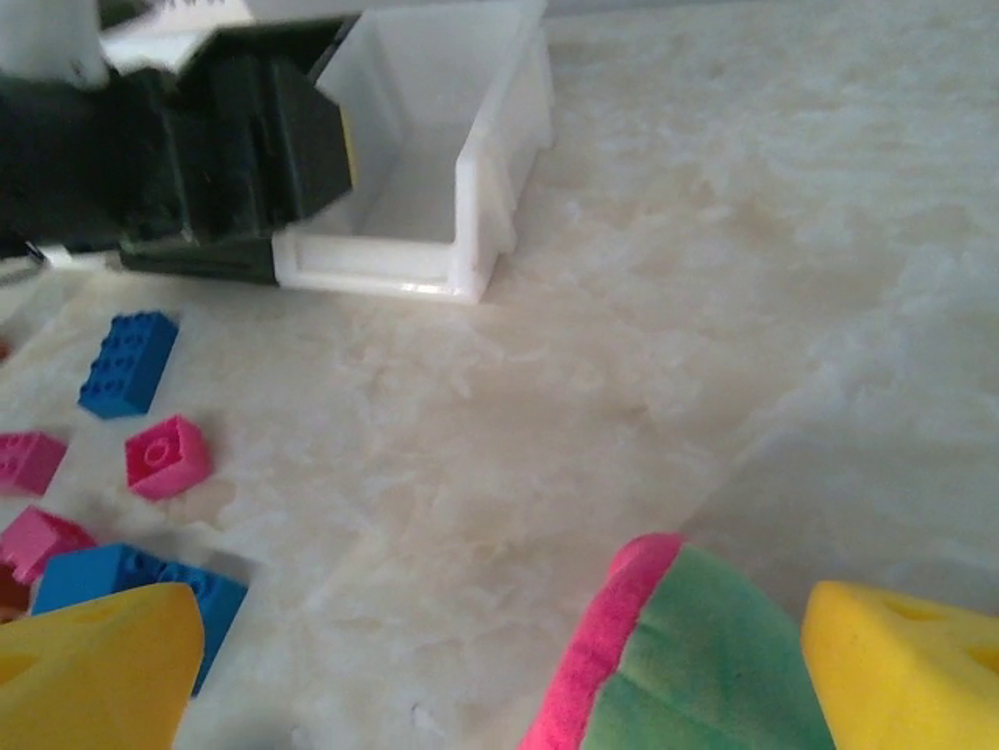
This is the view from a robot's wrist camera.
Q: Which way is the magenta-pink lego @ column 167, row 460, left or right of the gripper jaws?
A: left
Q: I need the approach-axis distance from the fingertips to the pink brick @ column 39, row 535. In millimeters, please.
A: 156 millimeters
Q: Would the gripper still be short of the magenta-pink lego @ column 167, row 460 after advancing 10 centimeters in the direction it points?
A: yes
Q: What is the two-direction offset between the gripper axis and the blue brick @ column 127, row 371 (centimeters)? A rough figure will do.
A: left: 21 centimeters, down: 7 centimeters
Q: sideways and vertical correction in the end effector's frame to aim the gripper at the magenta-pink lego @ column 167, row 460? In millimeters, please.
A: left: 166 millimeters, down: 95 millimeters
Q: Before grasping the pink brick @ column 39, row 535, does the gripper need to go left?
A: yes
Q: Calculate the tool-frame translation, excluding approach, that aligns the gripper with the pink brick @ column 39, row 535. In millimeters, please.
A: left: 214 millimeters, down: 115 millimeters
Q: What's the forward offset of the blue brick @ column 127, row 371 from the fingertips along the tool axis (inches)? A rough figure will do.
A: 10 inches
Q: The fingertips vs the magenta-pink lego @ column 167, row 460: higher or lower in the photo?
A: lower
